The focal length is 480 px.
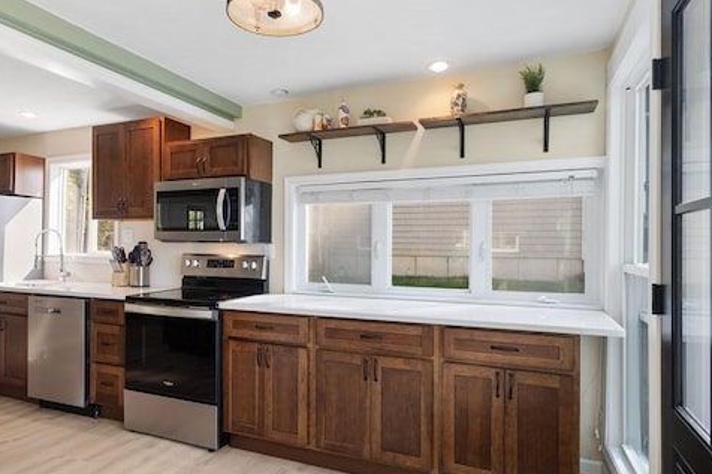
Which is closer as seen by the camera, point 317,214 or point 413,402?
point 413,402

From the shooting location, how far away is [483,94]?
10.1ft

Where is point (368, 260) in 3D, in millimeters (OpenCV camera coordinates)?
(81, 172, 3413)

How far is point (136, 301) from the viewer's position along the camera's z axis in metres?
3.13

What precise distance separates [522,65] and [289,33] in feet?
5.56

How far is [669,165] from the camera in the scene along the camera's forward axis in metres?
1.66

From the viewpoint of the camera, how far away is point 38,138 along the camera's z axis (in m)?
4.50

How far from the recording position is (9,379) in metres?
3.62

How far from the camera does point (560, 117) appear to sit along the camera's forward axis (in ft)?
9.54

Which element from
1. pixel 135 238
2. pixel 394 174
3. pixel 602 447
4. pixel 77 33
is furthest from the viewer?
pixel 135 238

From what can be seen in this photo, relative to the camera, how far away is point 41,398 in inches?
136

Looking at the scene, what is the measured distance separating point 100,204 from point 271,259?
1.59 metres

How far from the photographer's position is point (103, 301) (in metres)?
3.33

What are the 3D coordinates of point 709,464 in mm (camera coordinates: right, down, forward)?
(891, 578, 1289)

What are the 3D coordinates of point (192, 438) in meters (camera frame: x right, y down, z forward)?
(-1.05, 1.29, 2.96)

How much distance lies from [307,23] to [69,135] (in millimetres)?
3606

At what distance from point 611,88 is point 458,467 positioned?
2133mm

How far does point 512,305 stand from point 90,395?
3.00 m

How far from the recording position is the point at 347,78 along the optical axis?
318 centimetres

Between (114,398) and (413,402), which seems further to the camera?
(114,398)

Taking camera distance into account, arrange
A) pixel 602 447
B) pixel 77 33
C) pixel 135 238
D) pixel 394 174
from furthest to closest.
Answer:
pixel 135 238, pixel 394 174, pixel 602 447, pixel 77 33

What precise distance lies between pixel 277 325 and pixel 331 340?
360mm

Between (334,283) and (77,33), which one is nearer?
(77,33)
